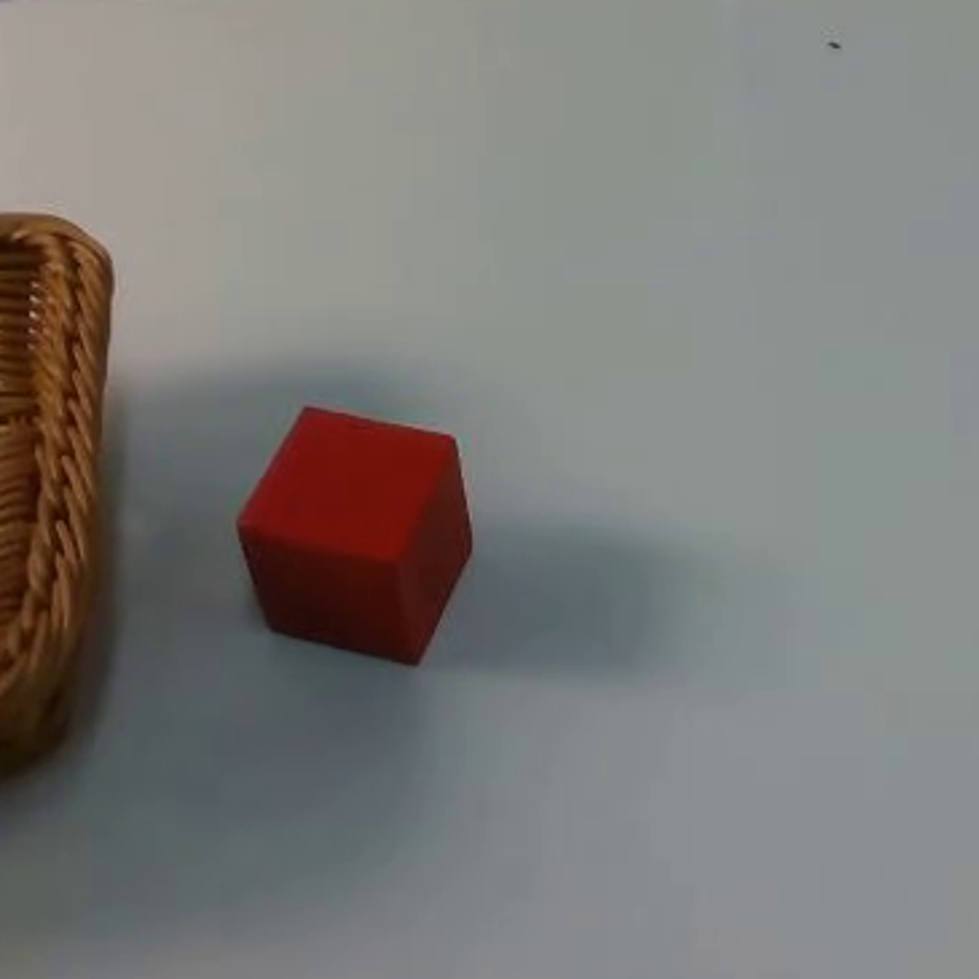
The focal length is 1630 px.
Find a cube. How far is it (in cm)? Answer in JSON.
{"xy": [355, 532], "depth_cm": 45.6}
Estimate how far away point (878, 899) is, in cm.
42.6
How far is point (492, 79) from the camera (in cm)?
68.3
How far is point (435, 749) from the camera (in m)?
0.467
